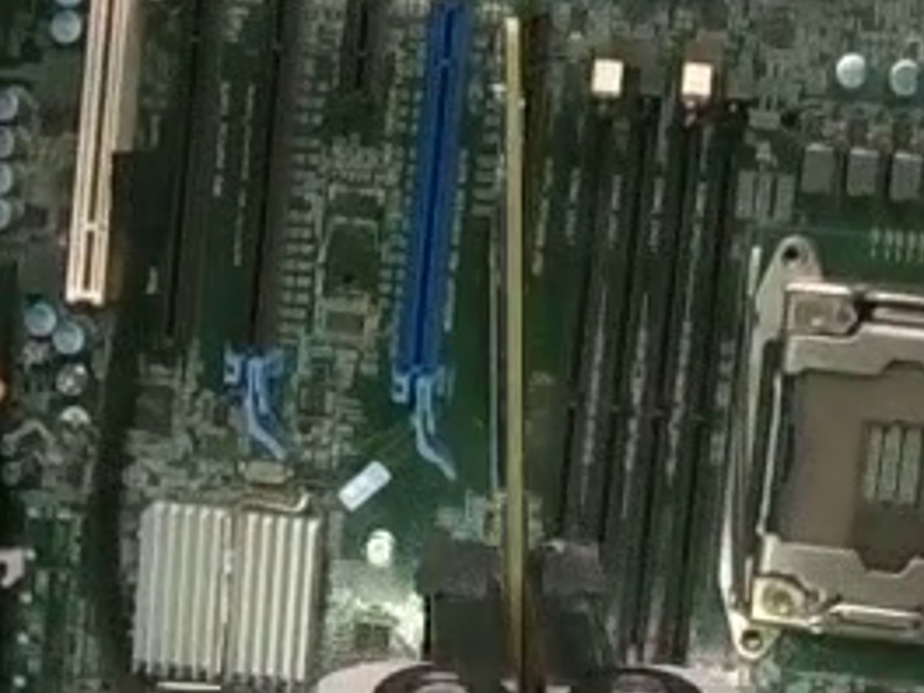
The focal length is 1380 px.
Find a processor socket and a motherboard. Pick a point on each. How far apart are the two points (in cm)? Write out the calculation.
Processor socket: at (901, 414), depth ≈ 32.8 cm
Motherboard: at (750, 197), depth ≈ 33.2 cm
Offset across the image ≈ 6.2 cm
Depth offset = 33.2 - 32.8 = 0.4 cm
Total distance = √(offset across the image² + depth offset²) = √(6.2² + 0.4²) = 6.2 cm
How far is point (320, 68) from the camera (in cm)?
34.1
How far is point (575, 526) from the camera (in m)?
0.336
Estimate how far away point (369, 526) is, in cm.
34.4
